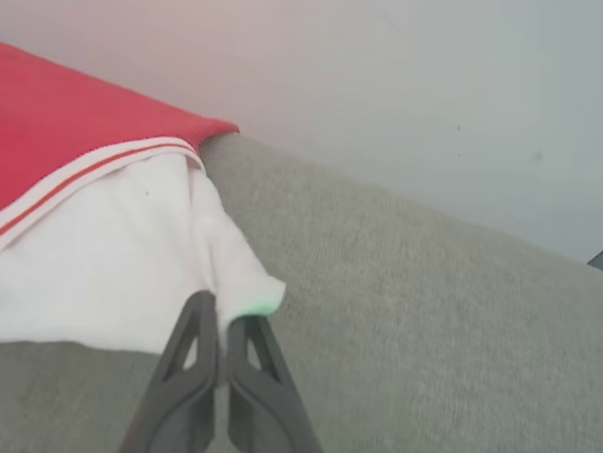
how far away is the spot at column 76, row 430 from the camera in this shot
about 6.9 inches
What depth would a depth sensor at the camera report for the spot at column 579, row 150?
about 17.1 inches
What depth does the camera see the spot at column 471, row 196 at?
about 19.5 inches
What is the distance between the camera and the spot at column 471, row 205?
about 19.9 inches
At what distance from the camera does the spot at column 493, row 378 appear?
about 9.9 inches
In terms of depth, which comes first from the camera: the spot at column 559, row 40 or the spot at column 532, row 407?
the spot at column 532, row 407
